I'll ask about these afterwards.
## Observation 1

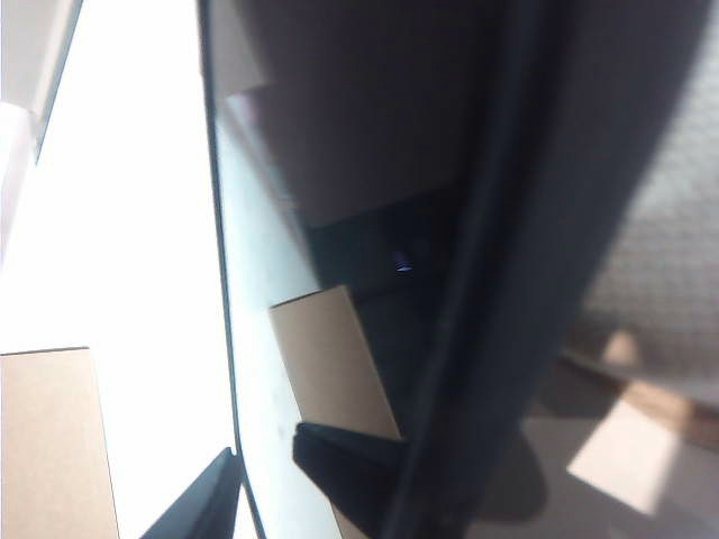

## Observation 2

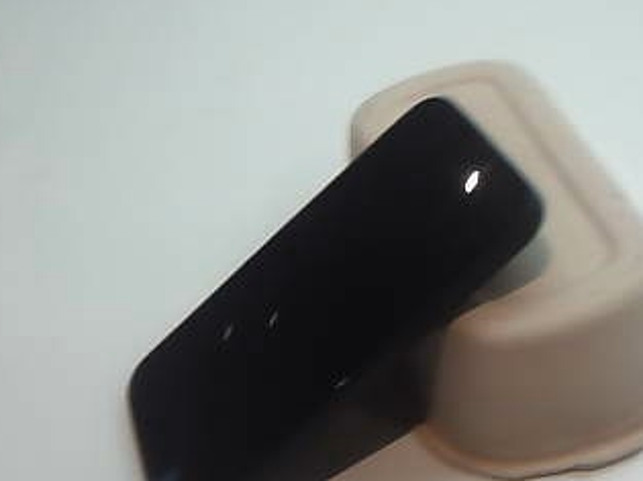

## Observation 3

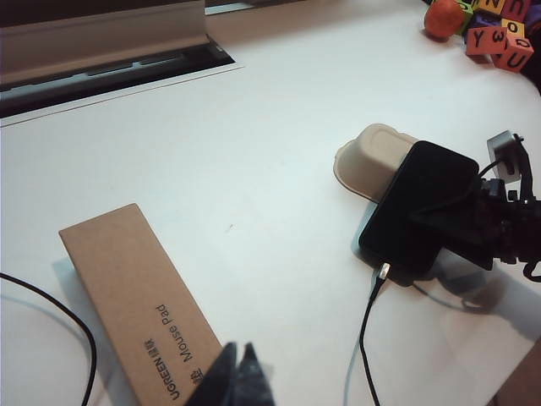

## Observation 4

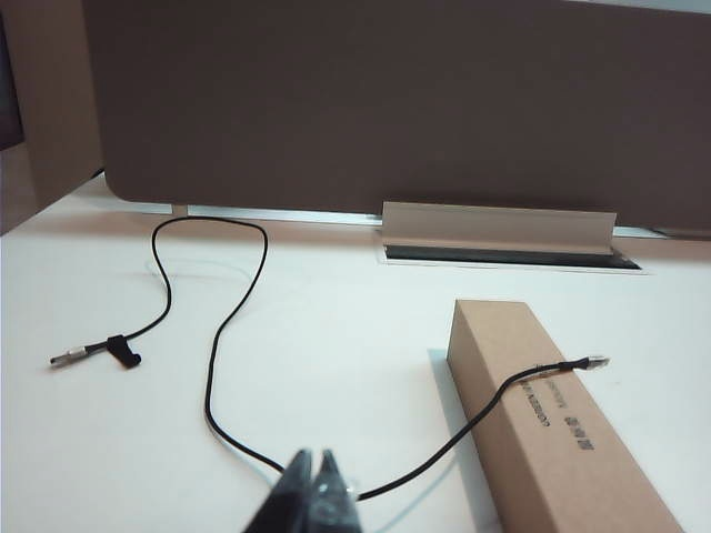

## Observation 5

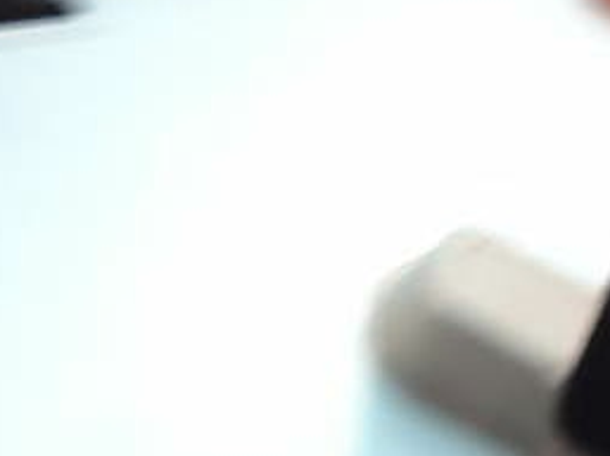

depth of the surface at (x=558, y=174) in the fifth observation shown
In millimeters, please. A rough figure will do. 686 millimetres
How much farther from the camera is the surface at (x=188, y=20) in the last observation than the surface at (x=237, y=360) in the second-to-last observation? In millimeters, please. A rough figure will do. 217 millimetres
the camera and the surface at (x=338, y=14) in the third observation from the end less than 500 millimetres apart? no
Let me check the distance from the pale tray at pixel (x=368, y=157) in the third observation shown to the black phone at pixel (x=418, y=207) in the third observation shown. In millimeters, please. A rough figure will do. 86 millimetres
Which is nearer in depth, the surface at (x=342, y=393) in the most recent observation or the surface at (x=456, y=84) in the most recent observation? the surface at (x=342, y=393) in the most recent observation
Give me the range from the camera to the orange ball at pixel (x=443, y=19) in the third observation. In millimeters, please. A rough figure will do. 790 millimetres
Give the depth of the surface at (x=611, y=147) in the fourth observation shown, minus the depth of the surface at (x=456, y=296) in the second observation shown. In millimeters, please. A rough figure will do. 484 millimetres
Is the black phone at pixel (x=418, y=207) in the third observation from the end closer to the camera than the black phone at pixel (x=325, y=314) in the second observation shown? no
